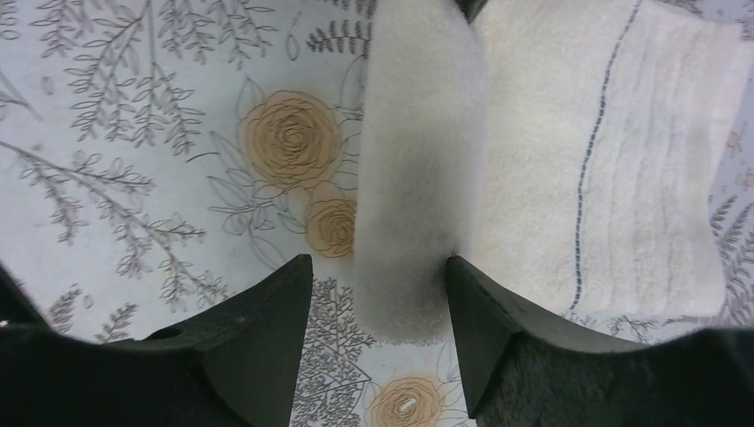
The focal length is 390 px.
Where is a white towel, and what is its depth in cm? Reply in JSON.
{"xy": [428, 88], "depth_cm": 13.8}
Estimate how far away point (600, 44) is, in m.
0.17
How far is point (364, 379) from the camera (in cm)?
19.0
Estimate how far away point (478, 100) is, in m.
0.15
